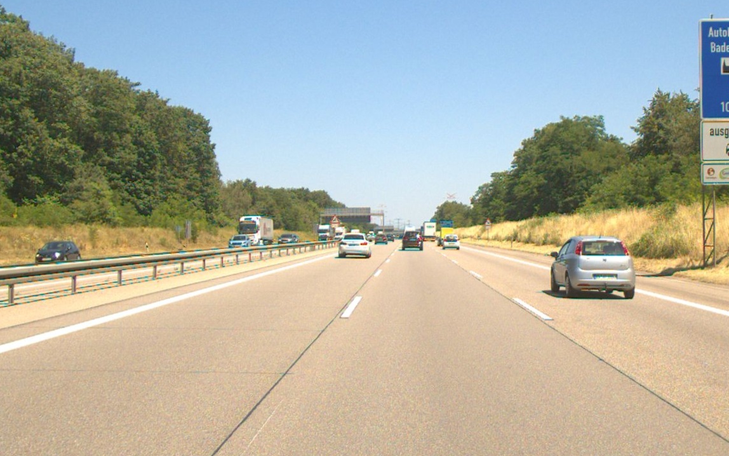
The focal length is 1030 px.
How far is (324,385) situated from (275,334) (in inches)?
202

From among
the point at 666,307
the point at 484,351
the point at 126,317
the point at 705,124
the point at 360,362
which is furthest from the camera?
the point at 705,124

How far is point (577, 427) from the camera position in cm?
809

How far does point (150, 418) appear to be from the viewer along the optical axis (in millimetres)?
8508

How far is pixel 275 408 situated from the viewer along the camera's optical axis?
9038 millimetres

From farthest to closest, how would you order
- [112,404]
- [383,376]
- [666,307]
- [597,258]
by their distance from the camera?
[597,258] > [666,307] > [383,376] > [112,404]

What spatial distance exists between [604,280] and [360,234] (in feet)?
123

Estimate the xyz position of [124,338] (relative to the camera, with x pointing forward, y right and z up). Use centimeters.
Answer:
(1476, -339, -149)

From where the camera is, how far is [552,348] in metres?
13.8

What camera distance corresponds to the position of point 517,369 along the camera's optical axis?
11529mm

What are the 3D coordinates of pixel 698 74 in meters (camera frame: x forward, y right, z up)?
(37.66, 12.52, 5.47)

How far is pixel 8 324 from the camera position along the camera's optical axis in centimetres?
1694

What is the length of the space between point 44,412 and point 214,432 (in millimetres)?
1771

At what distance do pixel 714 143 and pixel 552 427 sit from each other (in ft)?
107

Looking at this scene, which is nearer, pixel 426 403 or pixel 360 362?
pixel 426 403

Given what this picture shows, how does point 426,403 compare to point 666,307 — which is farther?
point 666,307

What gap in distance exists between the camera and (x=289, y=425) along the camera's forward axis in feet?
27.2

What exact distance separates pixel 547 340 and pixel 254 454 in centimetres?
827

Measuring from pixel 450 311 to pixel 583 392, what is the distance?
1012 cm

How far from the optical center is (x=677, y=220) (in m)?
49.0

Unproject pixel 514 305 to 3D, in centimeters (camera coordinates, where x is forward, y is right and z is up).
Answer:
(2177, 319, -157)

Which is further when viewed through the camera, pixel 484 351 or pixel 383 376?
pixel 484 351

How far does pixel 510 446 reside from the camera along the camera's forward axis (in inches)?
290
